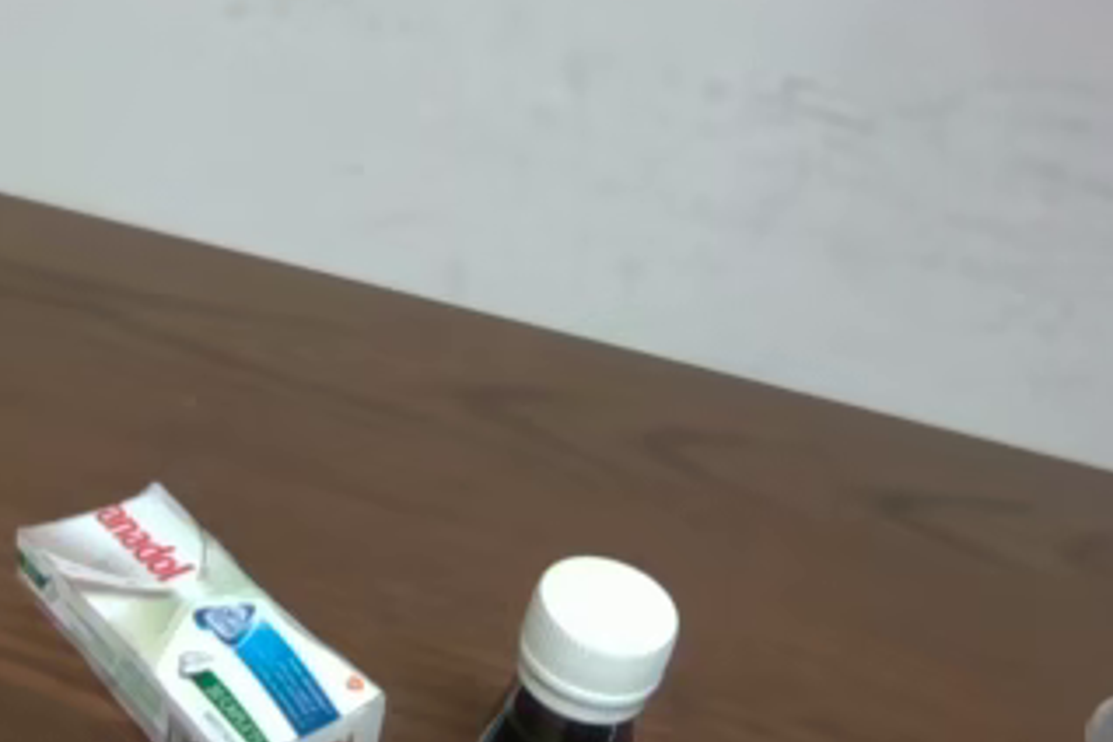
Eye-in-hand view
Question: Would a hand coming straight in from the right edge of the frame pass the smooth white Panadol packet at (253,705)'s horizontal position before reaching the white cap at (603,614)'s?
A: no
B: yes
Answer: A

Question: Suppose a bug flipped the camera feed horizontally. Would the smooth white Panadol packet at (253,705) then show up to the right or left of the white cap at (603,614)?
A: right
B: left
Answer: A

